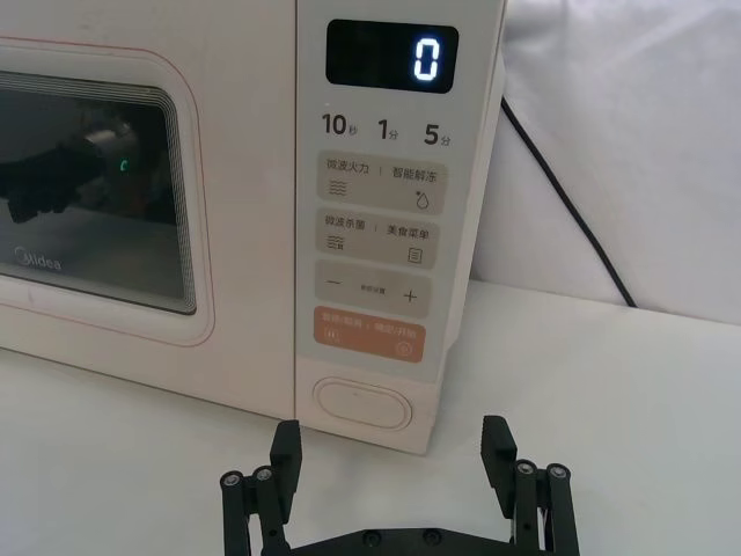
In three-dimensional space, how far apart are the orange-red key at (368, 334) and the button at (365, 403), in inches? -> 1.8 inches
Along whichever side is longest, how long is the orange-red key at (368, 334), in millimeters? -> 58 millimeters
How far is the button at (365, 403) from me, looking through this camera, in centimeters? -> 25.1 centimeters
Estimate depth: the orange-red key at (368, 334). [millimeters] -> 231 millimeters
